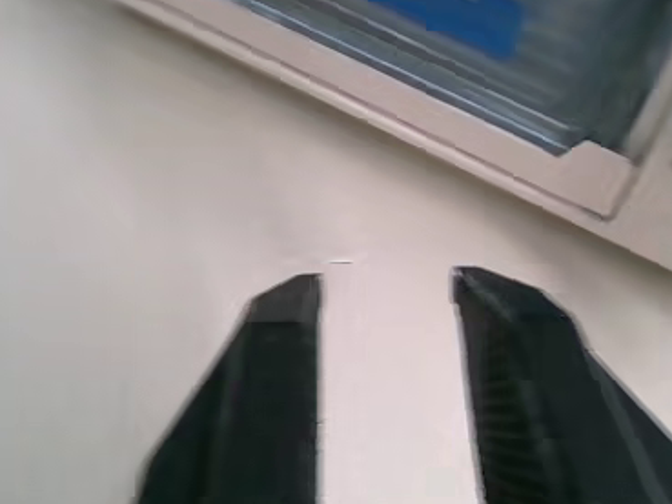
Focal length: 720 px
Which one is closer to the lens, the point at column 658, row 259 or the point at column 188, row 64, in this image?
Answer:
point at column 658, row 259
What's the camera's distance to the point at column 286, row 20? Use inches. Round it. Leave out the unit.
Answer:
11
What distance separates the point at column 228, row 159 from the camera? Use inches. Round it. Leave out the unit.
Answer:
12
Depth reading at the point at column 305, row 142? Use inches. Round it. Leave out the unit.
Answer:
12
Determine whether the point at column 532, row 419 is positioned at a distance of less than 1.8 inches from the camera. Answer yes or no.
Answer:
No.
